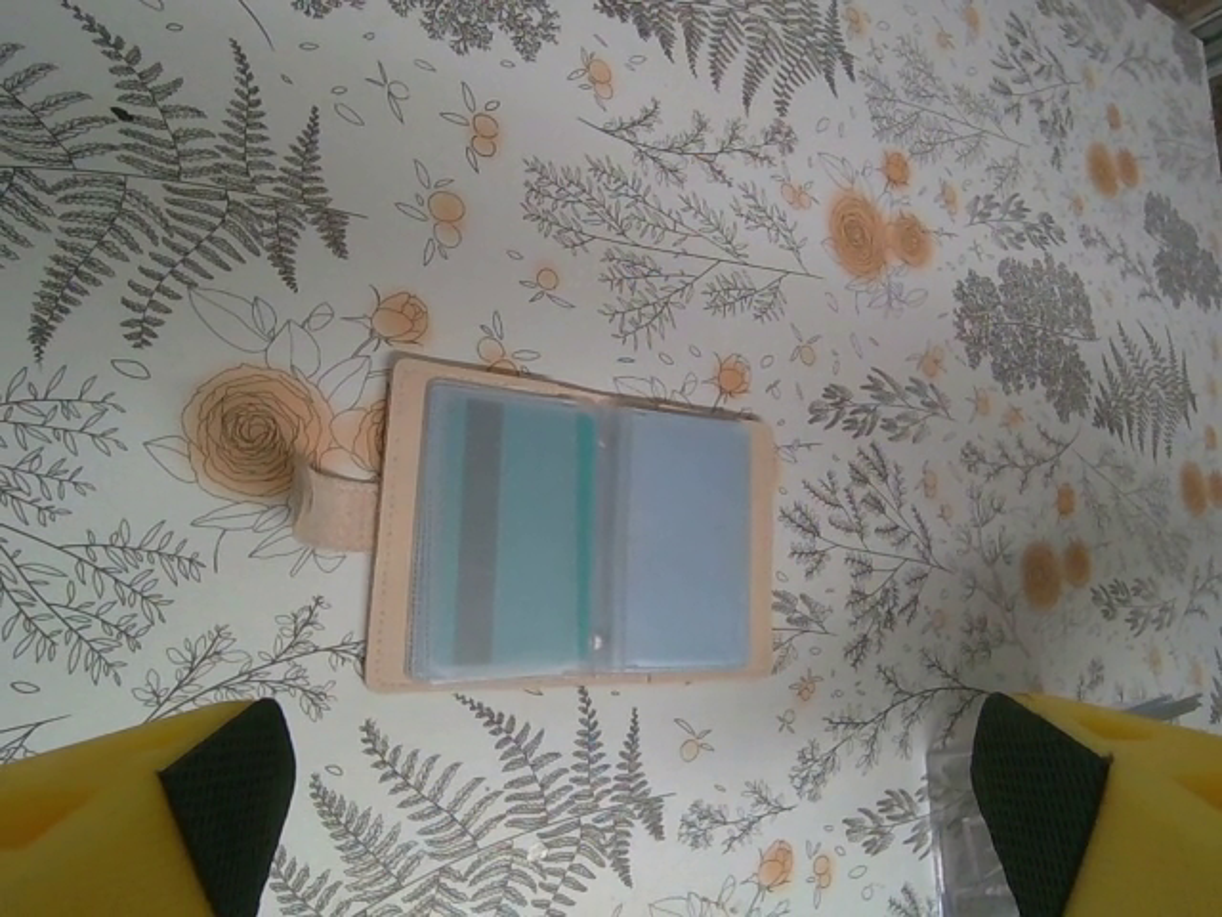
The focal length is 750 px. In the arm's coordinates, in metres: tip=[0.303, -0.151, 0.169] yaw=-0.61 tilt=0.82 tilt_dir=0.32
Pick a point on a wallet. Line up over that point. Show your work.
Wallet: at (575, 533)
Going straight down, the gripper lands at: (351, 654)
Gap right in the picture ≈ 0.073 m
Gap up in the picture ≈ 0.037 m
Picture right, in the arm's axes = (cos(yaw), sin(yaw)) = (cos(-0.61), sin(-0.61)) = (0.820, -0.573)
Picture up, in the arm's axes = (-sin(yaw), cos(yaw)) = (0.573, 0.820)
Move = gap right * picture right + gap up * picture up = 0.073 * (0.820, -0.573) + 0.037 * (0.573, 0.820) = (0.081, -0.011) m
Goal = tip + move = (0.303, -0.151) + (0.081, -0.011) = (0.384, -0.162) m
Distance to move = sqrt(0.081^2 + (-0.011)^2) = 0.082 m
Lined up before the move (within 0.02 m)? 0.082 >= 0.02, so no
